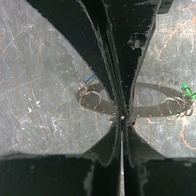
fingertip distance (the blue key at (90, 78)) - 7.7 in
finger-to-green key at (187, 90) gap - 7.8 in
